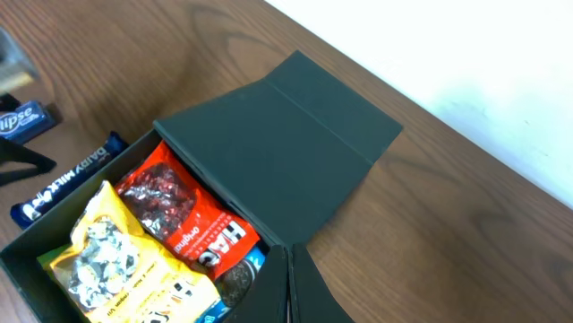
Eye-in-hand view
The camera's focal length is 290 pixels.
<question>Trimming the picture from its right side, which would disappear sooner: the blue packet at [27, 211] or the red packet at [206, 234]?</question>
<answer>the red packet</answer>
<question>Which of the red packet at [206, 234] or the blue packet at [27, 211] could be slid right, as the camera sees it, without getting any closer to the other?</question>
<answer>the red packet</answer>
